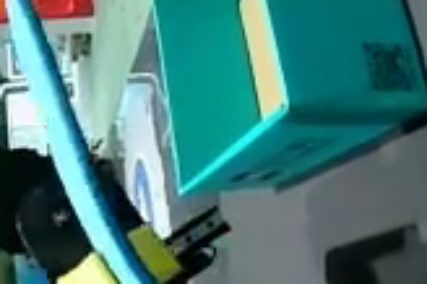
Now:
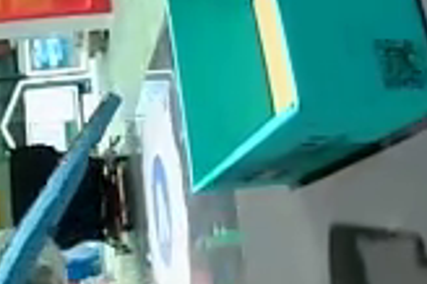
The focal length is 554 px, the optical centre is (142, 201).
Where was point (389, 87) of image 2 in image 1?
[376, 89]
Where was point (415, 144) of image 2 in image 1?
[402, 145]
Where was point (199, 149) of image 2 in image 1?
[186, 152]
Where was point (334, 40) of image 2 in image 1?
[323, 43]
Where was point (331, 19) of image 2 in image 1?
[320, 22]
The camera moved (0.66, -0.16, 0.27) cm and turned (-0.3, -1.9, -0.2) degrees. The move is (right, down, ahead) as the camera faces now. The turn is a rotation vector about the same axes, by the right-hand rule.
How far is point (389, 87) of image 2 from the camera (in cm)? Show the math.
Match in image 1: (376, 89)
Lens distortion: too large to triangulate
Depth ≈ 39.3 cm
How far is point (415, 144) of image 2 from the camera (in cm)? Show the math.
Match in image 1: (402, 145)
Lens distortion: too large to triangulate
Depth ≈ 45.4 cm
